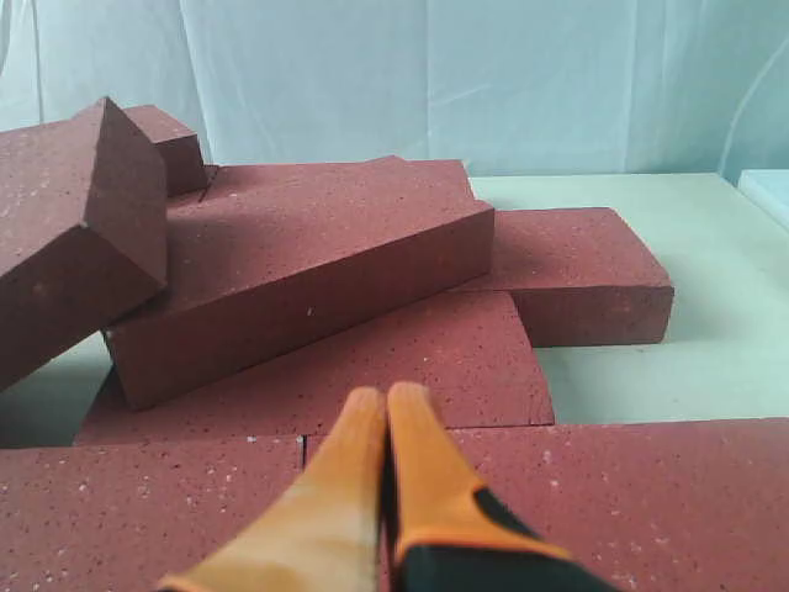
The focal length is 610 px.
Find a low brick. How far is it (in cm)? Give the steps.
Pixel: (580, 278)
Edge pixels: (485, 277), (668, 277)
Apparent span = 668 − 485 = 183 px
True span ≈ 12.2 cm
Distance = focal length × true span / apparent span = 610 × 12.2 / 183 = 40.7 cm
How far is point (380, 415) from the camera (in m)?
0.102
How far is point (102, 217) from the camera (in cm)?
26.7
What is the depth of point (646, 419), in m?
0.368
